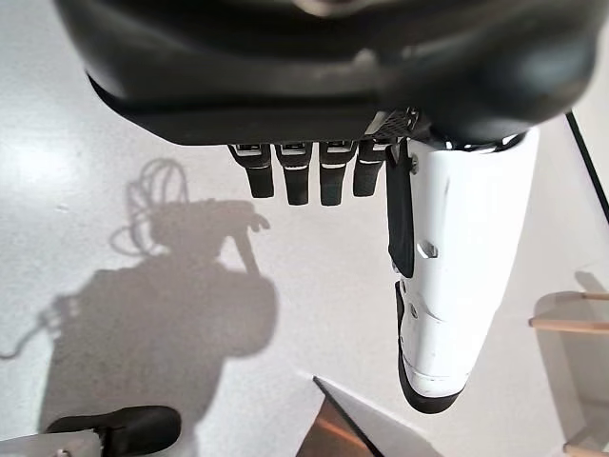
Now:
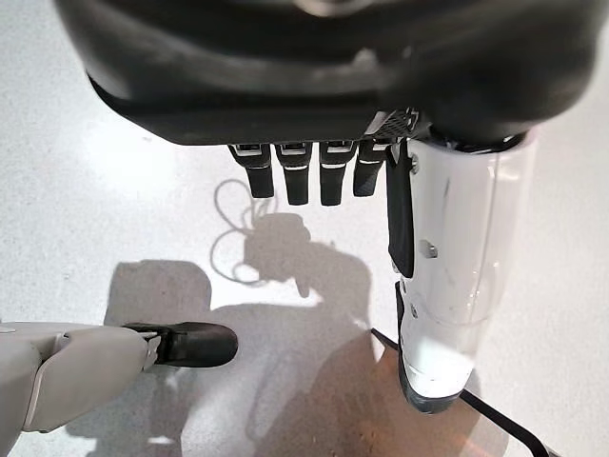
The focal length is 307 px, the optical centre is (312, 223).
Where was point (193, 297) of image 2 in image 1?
[130, 379]
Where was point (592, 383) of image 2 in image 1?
[491, 375]
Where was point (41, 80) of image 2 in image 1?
out of view
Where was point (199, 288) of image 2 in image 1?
[135, 369]
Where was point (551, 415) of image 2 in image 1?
[462, 410]
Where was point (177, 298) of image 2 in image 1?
[111, 384]
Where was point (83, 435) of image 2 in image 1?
out of view
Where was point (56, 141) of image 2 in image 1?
out of view
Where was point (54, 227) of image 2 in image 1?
out of view
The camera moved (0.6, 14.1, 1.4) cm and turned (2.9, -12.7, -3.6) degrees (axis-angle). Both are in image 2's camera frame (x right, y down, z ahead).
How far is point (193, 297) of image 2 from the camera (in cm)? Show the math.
In image 1: (130, 379)
Lens distortion: small
With the camera's turn undone = (130, 379) rotated by (-2.9, 12.7, 3.6) degrees = (200, 373)
Parallax in y = 373 - 297 = 76 px
Pixels from centre = 373 - 223 = 150 px
Depth = (focal length · move down - pixels from centre · move ahead) / parallax = (307 · 14.1 - 150 · 1.4) / 76 = (4328.7 - 210) / 76 = 4118.7 / 76 = 54.2 cm
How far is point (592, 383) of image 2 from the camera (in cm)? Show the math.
In image 1: (491, 375)
Lens distortion: small
With the camera's turn undone = (491, 375) rotated by (-2.9, 12.7, 3.6) degrees = (592, 440)
Parallax in y = 440 - 383 = 57 px
Pixels from centre = 440 - 223 = 217 px
Depth = (focal length · move down - pixels from centre · move ahead) / parallax = (307 · 14.1 - 217 · 1.4) / 57 = (4328.7 - 303.8) / 57 = 4024.9 / 57 = 70.6 cm
